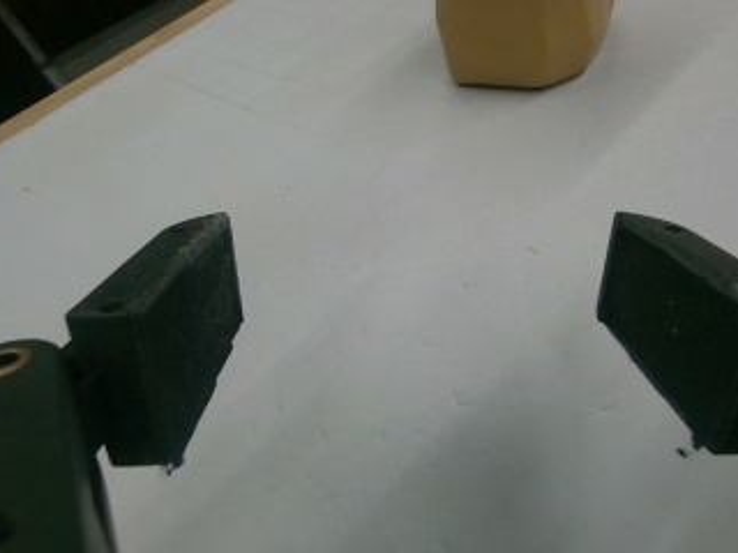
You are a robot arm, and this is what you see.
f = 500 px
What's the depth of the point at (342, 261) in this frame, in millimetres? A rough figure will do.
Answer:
about 182 mm
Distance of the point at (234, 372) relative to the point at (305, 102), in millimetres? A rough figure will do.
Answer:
about 158 mm
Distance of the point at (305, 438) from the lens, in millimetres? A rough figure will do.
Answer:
about 142 mm
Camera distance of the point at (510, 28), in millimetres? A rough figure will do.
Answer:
about 195 mm
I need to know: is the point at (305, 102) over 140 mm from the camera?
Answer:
yes
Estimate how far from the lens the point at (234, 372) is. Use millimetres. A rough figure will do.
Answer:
about 163 mm
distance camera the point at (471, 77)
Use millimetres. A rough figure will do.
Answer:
about 222 mm
